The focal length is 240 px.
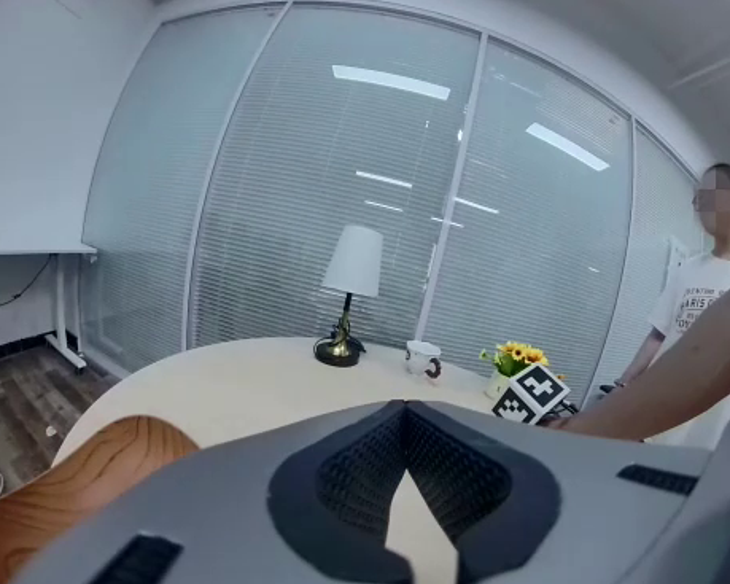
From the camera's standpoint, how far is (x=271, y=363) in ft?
1.94

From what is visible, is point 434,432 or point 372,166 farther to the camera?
point 372,166

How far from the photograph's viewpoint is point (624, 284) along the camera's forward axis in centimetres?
89.3

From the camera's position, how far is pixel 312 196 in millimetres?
964

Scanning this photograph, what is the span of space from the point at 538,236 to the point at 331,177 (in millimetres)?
955

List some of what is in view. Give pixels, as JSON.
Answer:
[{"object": "bowl", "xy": [69, 486]}]

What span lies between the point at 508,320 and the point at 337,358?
776 millimetres

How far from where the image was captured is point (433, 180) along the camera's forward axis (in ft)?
3.02

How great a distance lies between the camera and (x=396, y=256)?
97.1 cm

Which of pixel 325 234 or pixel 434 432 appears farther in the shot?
pixel 325 234

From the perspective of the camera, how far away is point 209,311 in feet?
3.48

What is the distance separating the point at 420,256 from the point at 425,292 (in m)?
0.15

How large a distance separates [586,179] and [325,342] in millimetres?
1443

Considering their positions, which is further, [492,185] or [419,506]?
[492,185]

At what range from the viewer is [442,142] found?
0.89 m

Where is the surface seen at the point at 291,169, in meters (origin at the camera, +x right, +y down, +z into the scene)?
(-0.323, -0.518, 0.956)

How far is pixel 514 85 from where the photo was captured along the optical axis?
2.689ft

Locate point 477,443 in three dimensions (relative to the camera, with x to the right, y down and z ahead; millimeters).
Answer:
(36, 51, 66)
